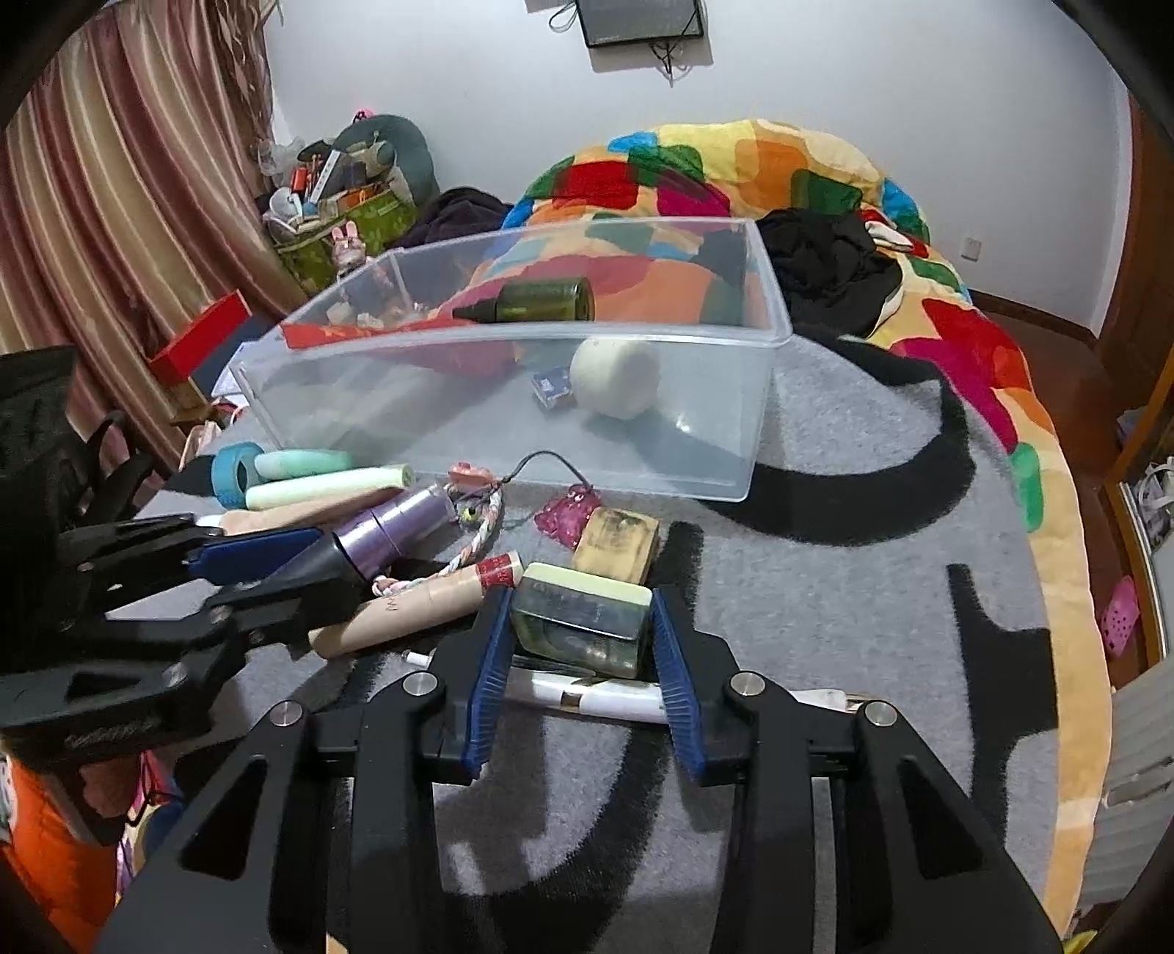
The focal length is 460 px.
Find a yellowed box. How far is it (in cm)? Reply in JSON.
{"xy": [616, 545], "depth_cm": 14.8}
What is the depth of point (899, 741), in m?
0.05
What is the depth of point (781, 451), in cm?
18.4
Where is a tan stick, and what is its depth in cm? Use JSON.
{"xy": [417, 609], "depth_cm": 13.8}
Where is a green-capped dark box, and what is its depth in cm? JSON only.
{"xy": [582, 618], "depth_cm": 11.0}
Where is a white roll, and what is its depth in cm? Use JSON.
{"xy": [614, 376], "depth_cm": 14.0}
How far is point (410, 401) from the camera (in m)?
0.17
